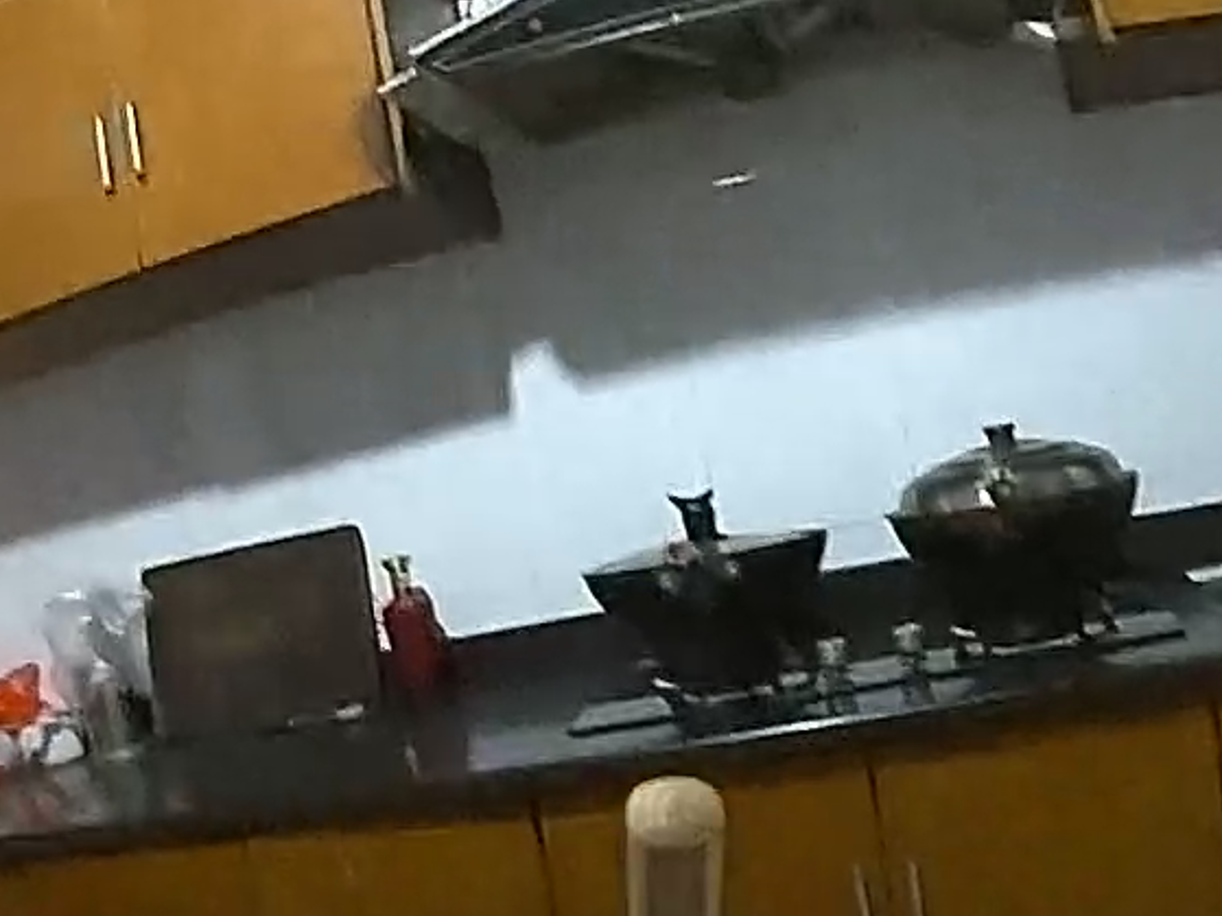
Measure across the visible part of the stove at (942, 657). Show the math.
Physical span ≈ 73.6 cm
Edges: (572, 736), (1169, 610)
Span in the image = sqrt((1169 - 572)^2 + (736 - 610)^2) = 610 px
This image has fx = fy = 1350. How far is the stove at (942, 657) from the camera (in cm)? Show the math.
Depth = focal length * physical span / span in the image = 1350 * 73.6 / 610 = 162.9 cm
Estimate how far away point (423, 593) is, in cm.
202.8
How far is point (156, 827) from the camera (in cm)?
158.2
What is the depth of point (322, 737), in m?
1.912
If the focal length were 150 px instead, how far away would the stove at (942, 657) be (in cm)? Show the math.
Depth = focal length * physical span / span in the image = 150 * 73.6 / 610 = 18.1 cm
